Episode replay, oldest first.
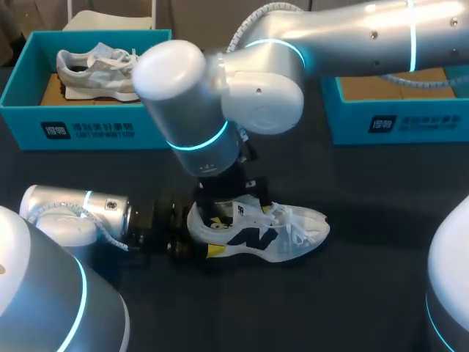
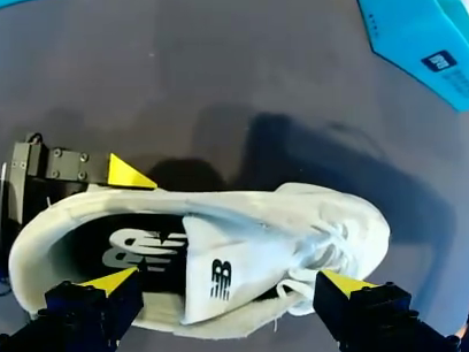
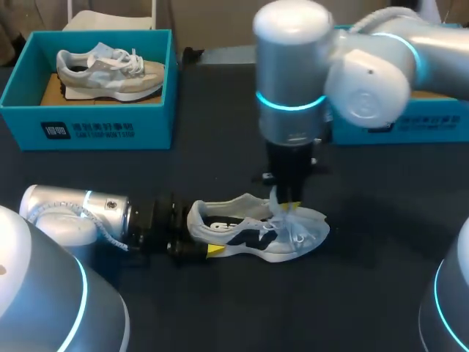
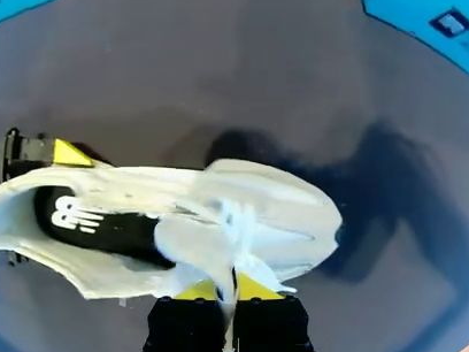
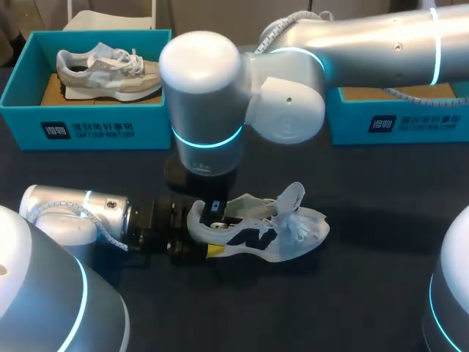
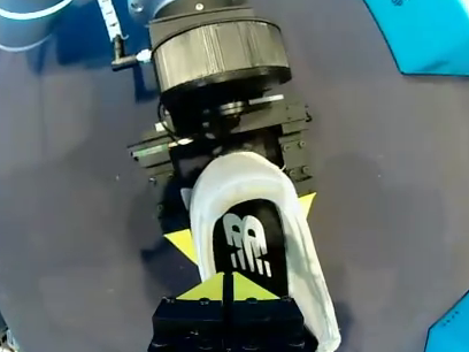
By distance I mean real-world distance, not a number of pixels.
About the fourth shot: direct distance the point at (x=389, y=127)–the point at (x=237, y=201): 210 millimetres
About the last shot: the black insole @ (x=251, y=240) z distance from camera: 182 millimetres
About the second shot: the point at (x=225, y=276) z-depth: 107 millimetres
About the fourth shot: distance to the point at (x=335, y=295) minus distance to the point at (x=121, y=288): 97 millimetres
